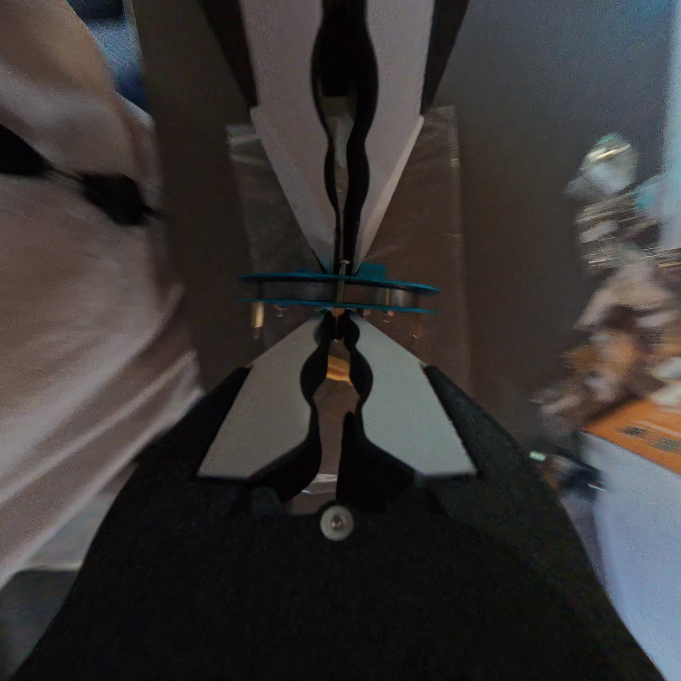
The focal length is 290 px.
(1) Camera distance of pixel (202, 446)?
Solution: 2.7 inches
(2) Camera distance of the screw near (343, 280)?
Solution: 4.6 inches
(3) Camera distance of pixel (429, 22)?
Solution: 3.7 inches
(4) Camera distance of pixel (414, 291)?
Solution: 5.2 inches
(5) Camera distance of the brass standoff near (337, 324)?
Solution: 5.2 inches
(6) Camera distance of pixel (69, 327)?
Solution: 5.9 inches
